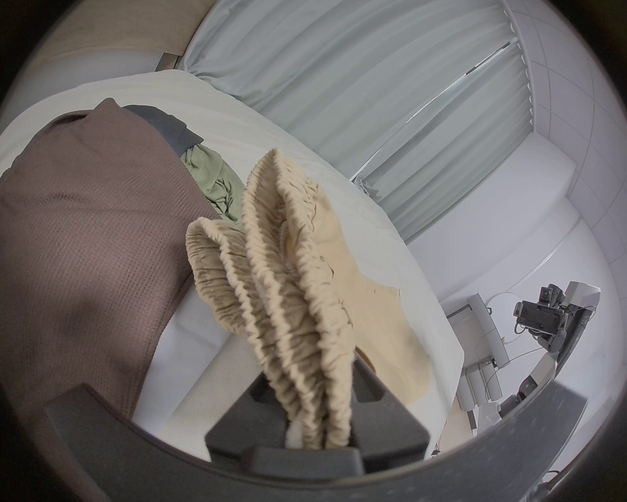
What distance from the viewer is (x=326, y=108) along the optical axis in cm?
87.6

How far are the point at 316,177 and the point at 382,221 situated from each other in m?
0.676

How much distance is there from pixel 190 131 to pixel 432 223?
8.010 ft

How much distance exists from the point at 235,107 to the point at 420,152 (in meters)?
1.399

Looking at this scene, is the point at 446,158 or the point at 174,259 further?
the point at 446,158

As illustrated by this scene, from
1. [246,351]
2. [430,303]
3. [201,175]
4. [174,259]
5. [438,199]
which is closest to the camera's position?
[174,259]

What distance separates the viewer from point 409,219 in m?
1.789

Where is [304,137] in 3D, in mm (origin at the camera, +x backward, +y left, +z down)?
(-1021, 61, -772)

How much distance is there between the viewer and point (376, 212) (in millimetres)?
1193

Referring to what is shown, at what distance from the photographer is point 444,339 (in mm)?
577

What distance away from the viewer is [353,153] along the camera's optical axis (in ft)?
3.829

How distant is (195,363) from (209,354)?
14 mm

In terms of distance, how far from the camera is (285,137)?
0.772 meters

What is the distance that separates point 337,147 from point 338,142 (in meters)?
0.041

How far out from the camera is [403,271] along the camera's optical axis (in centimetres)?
66.5

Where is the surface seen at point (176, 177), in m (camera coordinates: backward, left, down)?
(-0.131, 0.136, -0.072)

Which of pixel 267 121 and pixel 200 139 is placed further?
pixel 267 121

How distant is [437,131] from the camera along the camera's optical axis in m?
0.999

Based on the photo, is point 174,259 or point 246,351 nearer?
point 174,259

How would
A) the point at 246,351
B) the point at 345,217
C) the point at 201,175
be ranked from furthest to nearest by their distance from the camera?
the point at 345,217, the point at 201,175, the point at 246,351

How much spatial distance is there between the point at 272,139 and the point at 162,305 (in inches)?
26.91

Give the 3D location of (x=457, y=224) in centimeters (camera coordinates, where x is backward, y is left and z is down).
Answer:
(-168.0, -177.6, -32.3)

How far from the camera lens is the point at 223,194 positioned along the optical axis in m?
0.188
